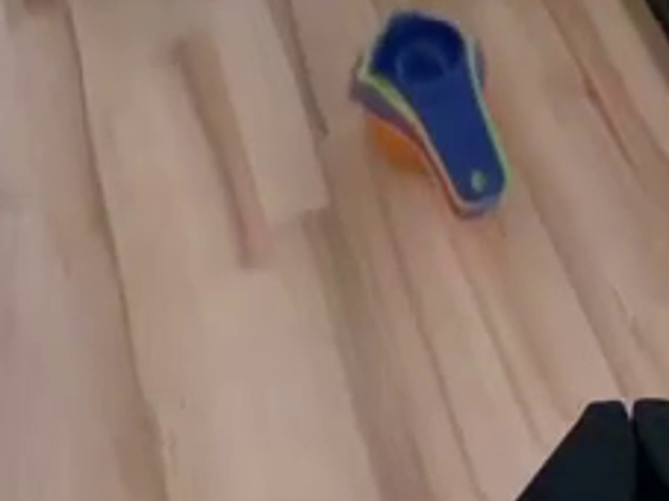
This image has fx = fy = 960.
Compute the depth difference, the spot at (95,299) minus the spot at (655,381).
About 0.102 m further away.

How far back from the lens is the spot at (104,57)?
That's 0.718 m.

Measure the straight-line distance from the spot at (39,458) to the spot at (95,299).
I get 0.099 m.

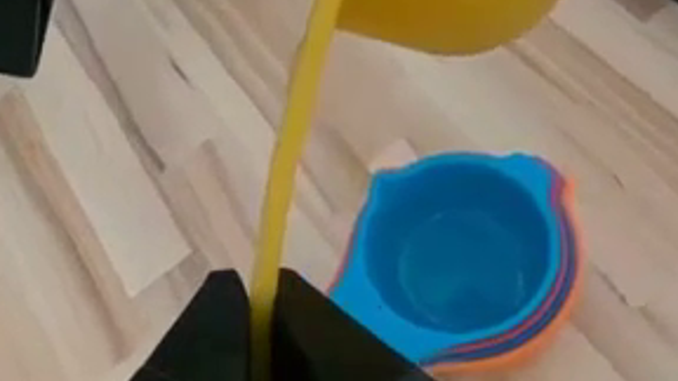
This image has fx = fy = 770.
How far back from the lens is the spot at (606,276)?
That's 0.346 m.

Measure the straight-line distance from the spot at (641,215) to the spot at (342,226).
I get 0.127 m.

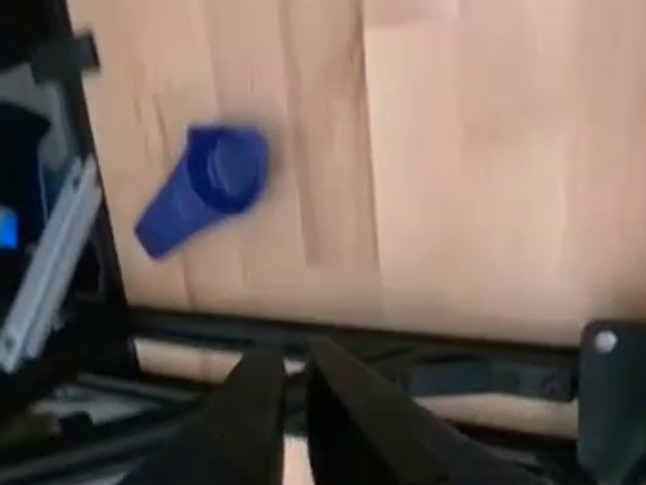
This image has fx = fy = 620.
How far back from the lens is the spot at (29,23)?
That's 0.394 m.

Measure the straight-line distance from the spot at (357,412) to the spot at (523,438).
I get 0.304 m.

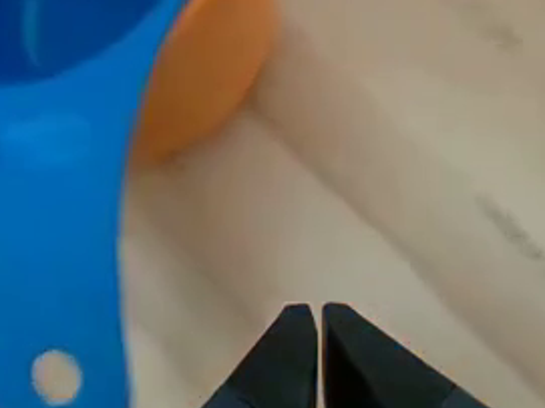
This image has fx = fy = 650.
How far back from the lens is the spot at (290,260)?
That's 0.158 m.

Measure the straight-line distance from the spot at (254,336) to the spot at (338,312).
I get 0.057 m.

